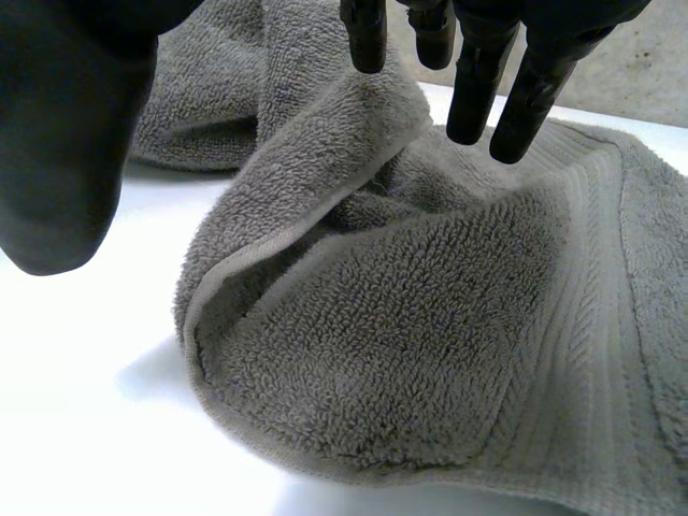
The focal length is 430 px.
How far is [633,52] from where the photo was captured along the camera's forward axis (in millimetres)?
540

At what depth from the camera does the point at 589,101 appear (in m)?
0.588

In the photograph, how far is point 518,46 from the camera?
60.9cm

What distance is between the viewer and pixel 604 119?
56.0 cm
